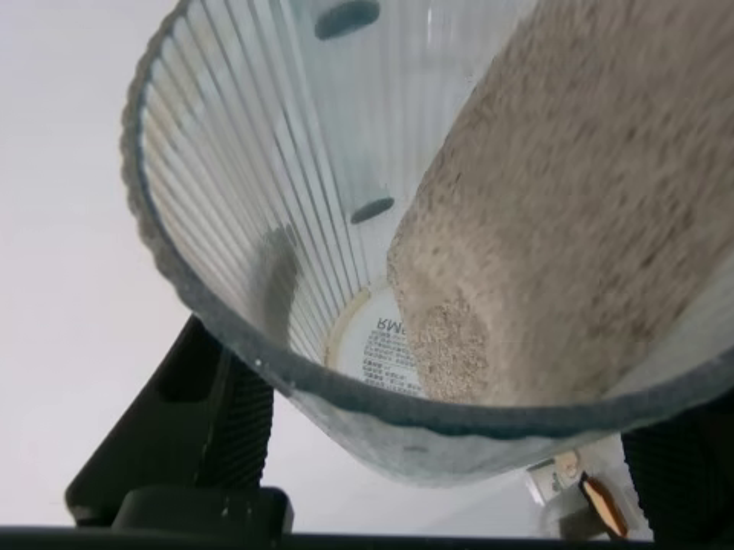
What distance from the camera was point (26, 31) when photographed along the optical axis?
332mm

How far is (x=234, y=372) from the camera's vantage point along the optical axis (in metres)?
0.084

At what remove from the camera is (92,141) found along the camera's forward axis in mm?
364

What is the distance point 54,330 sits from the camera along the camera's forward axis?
44.0 cm

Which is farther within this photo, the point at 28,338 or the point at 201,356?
the point at 28,338

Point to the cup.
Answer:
(266, 185)

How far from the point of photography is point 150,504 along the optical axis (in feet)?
0.203

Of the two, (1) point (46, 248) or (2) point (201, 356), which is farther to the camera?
(1) point (46, 248)

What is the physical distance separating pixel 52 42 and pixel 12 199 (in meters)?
0.123

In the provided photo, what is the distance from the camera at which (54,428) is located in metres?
0.491

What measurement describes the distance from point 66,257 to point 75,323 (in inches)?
2.55

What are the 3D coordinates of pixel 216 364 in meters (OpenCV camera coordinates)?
(-0.026, 0.015, 0.087)

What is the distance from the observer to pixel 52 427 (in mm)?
490

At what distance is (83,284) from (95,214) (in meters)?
0.067

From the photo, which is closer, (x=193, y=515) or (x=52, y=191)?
(x=193, y=515)

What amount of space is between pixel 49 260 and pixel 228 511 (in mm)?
423

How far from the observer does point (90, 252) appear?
0.409 metres

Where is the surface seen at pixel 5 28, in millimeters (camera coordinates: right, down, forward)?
(-234, -161, 331)
